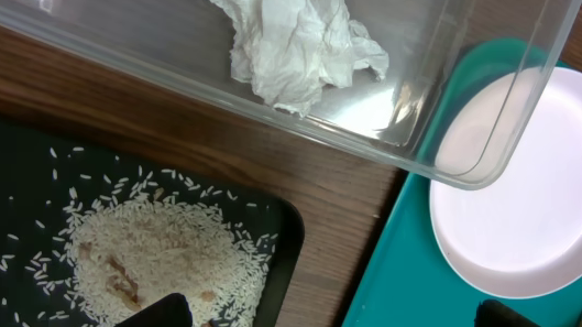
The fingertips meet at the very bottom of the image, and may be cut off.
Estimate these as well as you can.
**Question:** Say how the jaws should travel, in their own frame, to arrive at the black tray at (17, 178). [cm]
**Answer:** 20.2 cm to the left, 2.3 cm down, 13.4 cm forward.

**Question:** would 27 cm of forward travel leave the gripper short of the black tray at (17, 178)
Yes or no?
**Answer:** No.

